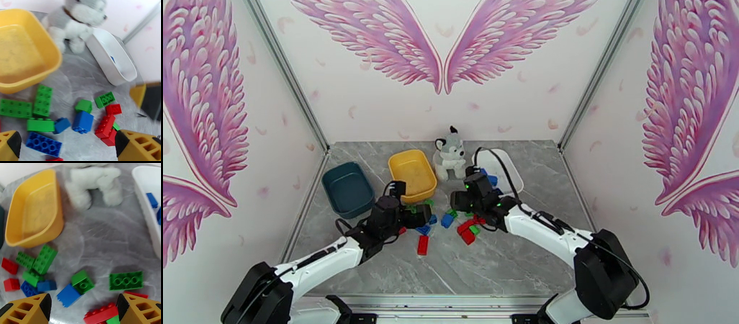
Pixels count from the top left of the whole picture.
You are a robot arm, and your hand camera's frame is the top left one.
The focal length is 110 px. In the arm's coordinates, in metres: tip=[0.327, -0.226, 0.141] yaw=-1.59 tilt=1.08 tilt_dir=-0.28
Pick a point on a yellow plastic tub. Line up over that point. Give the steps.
Yellow plastic tub: at (19, 53)
Spot straight below the gripper: (41, 138)
Gap right in the picture ≈ -0.080 m
Gap up in the picture ≈ 0.192 m
Picture right, in the arm's axes = (cos(yaw), sin(yaw)) = (cos(-1.59), sin(-1.59)) = (-0.019, -1.000)
Picture up, in the arm's axes = (-sin(yaw), cos(yaw)) = (1.000, -0.019)
Move = gap right × picture right + gap up × picture up = -0.080 × (-0.019, -1.000) + 0.192 × (1.000, -0.019) = (0.194, 0.076) m
New position = tip + move = (0.327, -0.226) + (0.194, 0.076) = (0.521, -0.150) m
Distance to move = √(0.194² + 0.076²) = 0.208 m
Lined up to begin with (within 0.02 m)? 0.208 ≥ 0.02, so no
